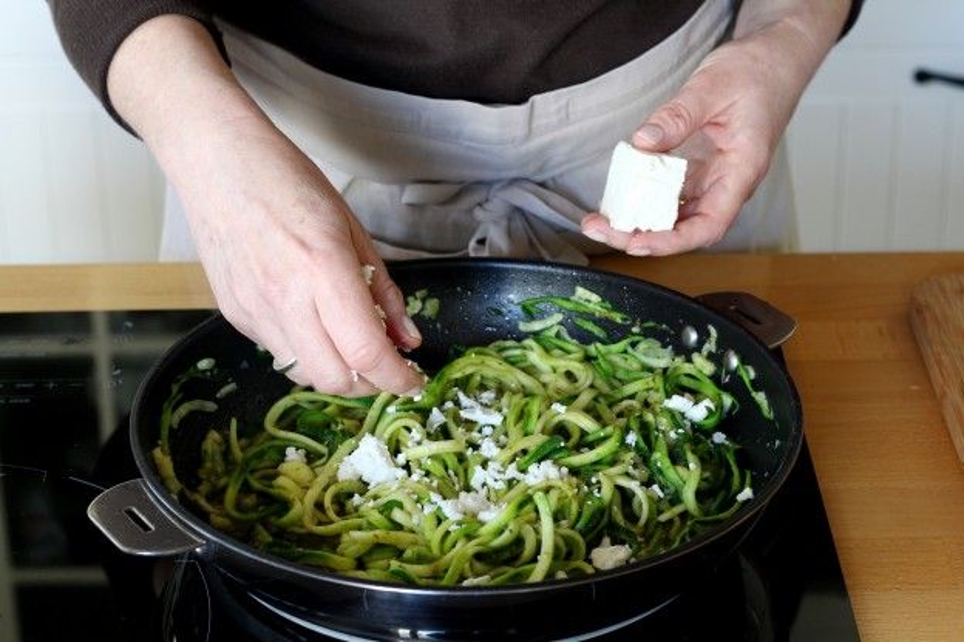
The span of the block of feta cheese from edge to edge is 4.0 cm.
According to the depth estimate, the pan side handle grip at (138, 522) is 97.1 cm from the camera.
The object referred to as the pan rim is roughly 28.9 cm long.
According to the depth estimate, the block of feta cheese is 107.8 cm from the camera.
